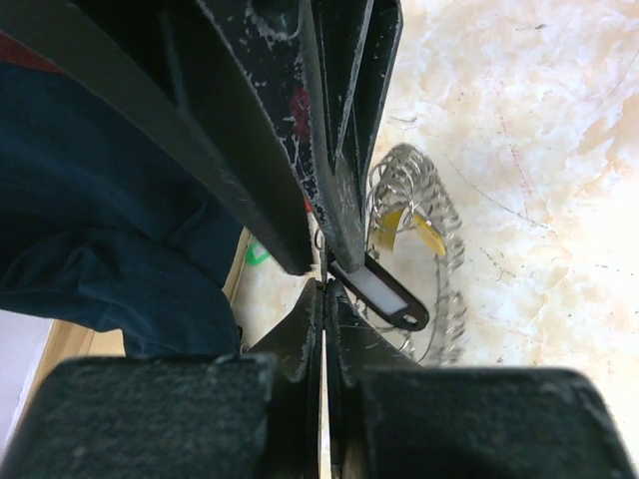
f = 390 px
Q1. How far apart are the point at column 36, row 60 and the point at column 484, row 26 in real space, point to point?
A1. 13.1 in.

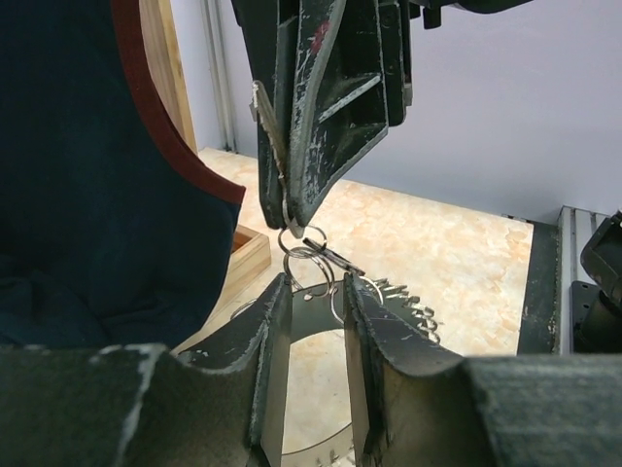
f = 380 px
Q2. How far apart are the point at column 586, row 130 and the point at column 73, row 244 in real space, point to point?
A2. 27.9 in.

